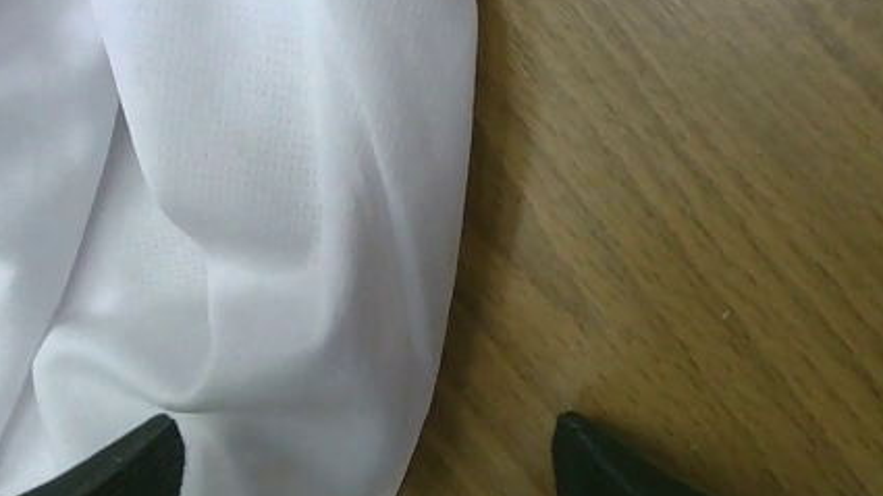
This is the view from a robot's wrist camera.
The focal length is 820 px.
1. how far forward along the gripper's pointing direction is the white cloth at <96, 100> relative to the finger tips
around 0.051 m
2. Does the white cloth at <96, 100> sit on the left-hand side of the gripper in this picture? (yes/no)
yes
